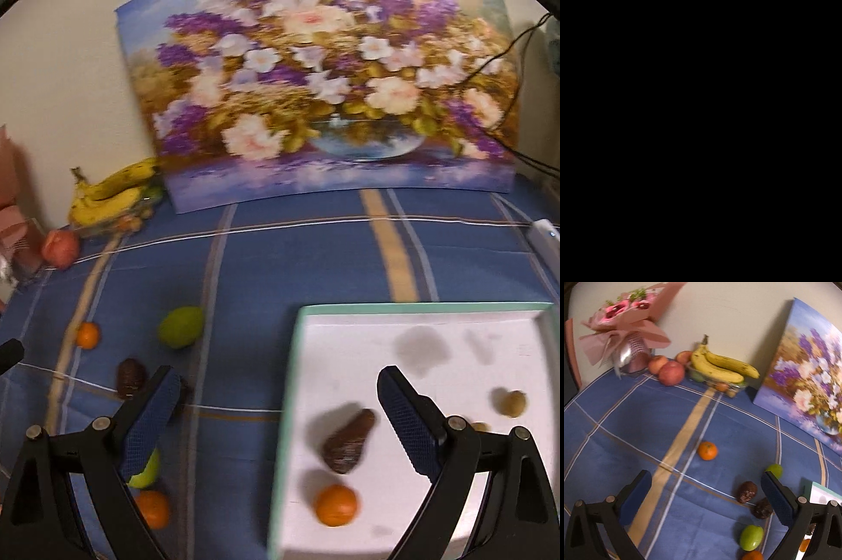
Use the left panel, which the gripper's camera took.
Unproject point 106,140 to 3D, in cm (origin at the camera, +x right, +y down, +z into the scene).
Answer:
(-32.5, -27.2, 36.8)

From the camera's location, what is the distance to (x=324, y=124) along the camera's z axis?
30.5 centimetres

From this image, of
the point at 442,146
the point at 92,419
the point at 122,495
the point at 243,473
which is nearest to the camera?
the point at 122,495

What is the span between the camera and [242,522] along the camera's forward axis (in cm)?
14.5

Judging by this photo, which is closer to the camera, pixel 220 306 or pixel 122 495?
pixel 122 495

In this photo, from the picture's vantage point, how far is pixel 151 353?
256 mm

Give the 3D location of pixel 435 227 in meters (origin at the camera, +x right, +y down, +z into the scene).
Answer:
(0.198, -0.069, 0.291)

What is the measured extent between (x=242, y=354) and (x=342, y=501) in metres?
0.158

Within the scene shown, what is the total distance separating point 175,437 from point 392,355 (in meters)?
0.212

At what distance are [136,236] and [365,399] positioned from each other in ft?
1.352

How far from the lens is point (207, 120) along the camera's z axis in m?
0.307

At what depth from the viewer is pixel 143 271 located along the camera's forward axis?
0.336m

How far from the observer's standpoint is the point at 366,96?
272 mm

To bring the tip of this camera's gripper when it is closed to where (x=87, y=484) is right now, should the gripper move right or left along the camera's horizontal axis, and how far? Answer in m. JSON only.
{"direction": "left", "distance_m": 0.048}

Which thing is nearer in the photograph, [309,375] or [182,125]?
[309,375]

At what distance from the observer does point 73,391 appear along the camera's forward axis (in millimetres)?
238

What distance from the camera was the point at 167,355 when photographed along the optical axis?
25.2 centimetres

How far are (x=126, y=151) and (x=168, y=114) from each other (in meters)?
0.161

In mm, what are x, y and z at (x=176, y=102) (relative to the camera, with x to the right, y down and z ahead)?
(-143, -250, 288)

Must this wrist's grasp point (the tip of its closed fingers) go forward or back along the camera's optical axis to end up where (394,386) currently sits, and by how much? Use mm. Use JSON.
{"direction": "back", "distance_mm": 39}

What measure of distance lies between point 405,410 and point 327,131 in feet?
1.116

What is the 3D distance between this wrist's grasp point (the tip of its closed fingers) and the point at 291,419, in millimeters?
81

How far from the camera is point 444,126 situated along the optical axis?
0.276 meters

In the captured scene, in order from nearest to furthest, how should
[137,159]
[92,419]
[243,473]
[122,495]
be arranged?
[122,495]
[243,473]
[92,419]
[137,159]

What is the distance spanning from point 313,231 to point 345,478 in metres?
0.267

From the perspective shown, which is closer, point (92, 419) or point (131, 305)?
point (92, 419)

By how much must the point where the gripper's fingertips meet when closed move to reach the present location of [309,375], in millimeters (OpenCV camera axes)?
(26, 37, 89)
